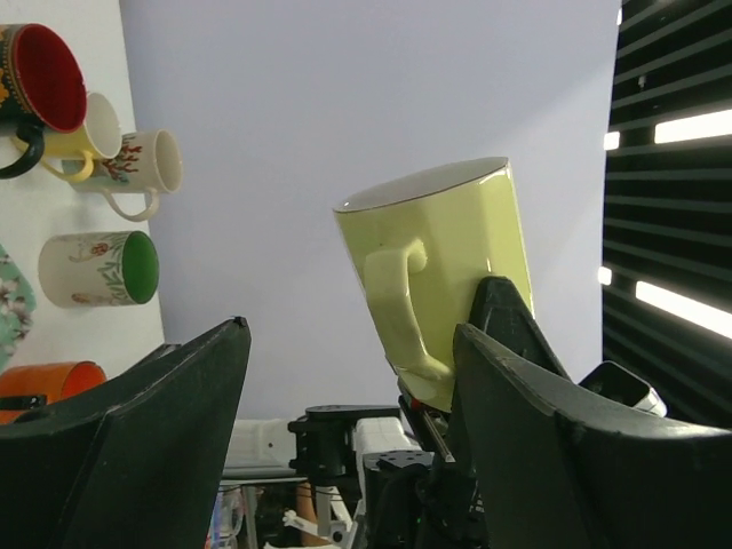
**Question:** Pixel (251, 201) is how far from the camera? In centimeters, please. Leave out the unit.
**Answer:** 89.5

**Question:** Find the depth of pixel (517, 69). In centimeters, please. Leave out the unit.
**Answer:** 85.1

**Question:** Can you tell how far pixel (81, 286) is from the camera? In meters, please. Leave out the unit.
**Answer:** 0.575

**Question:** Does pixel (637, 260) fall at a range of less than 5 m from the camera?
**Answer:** Yep

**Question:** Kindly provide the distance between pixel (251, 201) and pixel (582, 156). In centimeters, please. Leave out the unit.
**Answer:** 66.6

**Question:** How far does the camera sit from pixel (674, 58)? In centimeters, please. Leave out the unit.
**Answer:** 225.9

